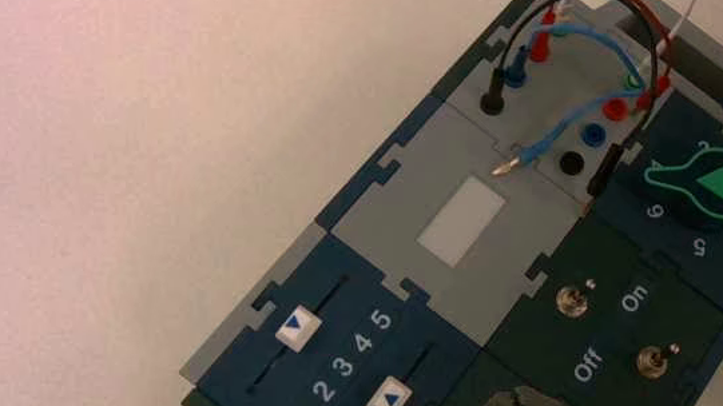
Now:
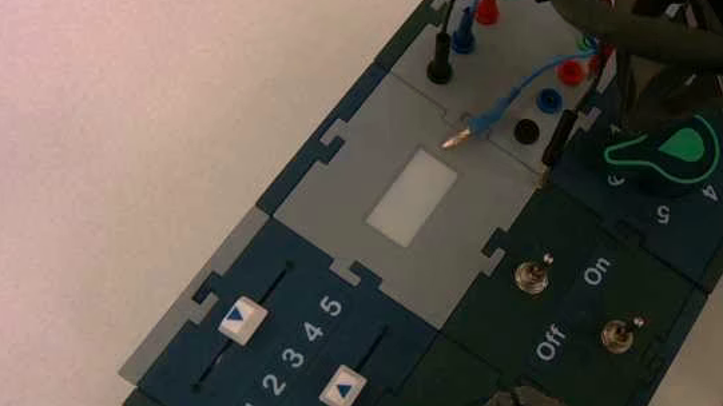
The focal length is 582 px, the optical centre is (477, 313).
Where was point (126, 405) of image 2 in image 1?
[184, 403]
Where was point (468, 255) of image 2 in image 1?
[512, 277]
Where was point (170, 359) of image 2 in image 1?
[228, 362]
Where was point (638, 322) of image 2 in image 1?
[674, 349]
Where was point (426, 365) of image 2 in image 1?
[469, 380]
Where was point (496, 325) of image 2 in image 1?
[536, 345]
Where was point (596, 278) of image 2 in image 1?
[633, 305]
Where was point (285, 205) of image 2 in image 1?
[342, 221]
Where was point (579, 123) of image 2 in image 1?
[623, 156]
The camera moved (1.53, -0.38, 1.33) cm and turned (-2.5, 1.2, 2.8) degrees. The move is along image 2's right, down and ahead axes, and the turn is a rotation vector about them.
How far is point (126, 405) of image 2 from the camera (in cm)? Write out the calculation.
Match in image 1: (184, 403)
Lens distortion: small
Corrected for the turn = (184, 403) rotated by (2.5, -1.2, -2.8) degrees = (175, 393)
Parallax in x = 175 - 126 = 49 px
Pixels from centre = 175 - 477 = -302 px
Depth = (focal length * move right - pixels from centre * move ahead) / parallax = (582 * 1.53 - (-302) * 1.33) / 49 = (890.46 - (-401.66)) / 49 = 1292.12 / 49 = 26.4 cm
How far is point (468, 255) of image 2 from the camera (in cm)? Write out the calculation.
Match in image 1: (512, 277)
Lens distortion: small
Corrected for the turn = (512, 277) rotated by (2.5, -1.2, -2.8) degrees = (497, 250)
Parallax in x = 497 - 468 = 29 px
Pixels from centre = 497 - 477 = 20 px
Depth = (focal length * move right - pixels from centre * move ahead) / parallax = (582 * 1.53 - 20 * 1.33) / 29 = (890.46 - 26.6) / 29 = 863.86 / 29 = 29.8 cm
